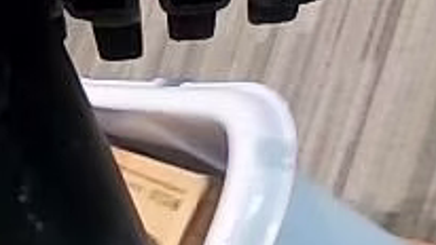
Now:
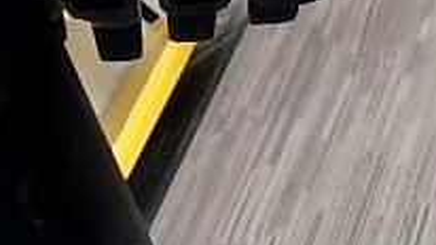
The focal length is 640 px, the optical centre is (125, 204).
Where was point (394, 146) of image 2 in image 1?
out of view
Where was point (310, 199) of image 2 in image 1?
out of view
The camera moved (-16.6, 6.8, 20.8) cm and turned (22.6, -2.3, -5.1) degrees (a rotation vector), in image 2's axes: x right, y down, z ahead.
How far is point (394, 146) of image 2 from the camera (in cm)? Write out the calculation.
Same point in image 1: out of view, so can't triangulate
Depth by eye ≈ 122.2 cm
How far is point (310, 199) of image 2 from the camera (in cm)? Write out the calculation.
Same point in image 1: out of view, so can't triangulate
Depth by eye ≈ 135.3 cm
